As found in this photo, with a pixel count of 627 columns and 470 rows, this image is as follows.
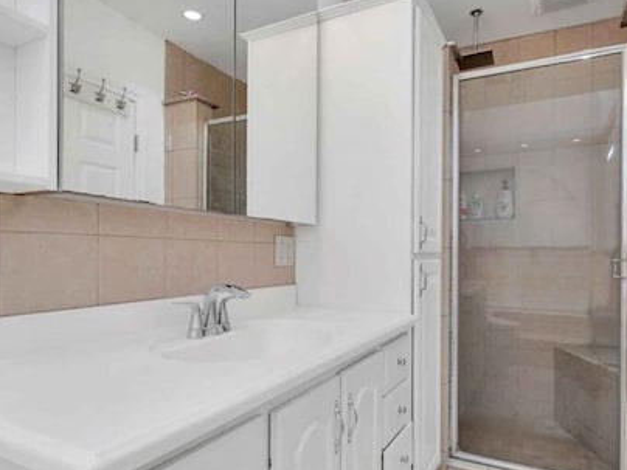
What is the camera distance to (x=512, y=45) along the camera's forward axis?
8.68ft

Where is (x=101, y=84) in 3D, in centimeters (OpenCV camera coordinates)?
(-48, -34, 104)

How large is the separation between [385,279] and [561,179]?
1163mm

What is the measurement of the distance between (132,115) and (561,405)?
7.25 ft

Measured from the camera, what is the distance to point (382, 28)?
64.2 inches

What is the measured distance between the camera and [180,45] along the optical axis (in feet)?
4.17

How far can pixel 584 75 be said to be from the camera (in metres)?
1.98

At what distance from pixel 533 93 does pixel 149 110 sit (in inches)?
71.4

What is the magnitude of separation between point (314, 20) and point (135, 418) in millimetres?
1620

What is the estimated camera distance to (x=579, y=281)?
79.1 inches

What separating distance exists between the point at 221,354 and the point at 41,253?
485mm

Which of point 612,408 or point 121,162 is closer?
point 121,162

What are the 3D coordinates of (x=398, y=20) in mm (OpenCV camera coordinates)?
(306, -756, 1590)

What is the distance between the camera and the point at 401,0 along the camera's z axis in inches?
62.6

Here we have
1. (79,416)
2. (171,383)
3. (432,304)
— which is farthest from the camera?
(432,304)

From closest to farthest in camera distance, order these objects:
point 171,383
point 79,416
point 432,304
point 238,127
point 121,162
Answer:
1. point 79,416
2. point 171,383
3. point 121,162
4. point 238,127
5. point 432,304

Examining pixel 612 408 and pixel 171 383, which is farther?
pixel 612 408

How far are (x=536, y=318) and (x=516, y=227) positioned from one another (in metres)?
0.47

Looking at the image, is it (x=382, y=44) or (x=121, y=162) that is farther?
(x=382, y=44)

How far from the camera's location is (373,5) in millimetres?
1657

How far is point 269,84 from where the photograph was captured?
1579 mm

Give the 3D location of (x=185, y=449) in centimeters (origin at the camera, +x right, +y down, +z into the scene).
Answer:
(-17, 29, 59)

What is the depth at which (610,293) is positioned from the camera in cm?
186
